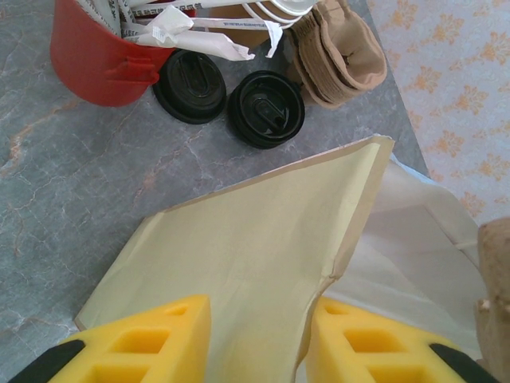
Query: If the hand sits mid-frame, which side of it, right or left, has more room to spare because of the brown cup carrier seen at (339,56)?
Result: Left
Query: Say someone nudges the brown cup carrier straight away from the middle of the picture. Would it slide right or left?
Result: Right
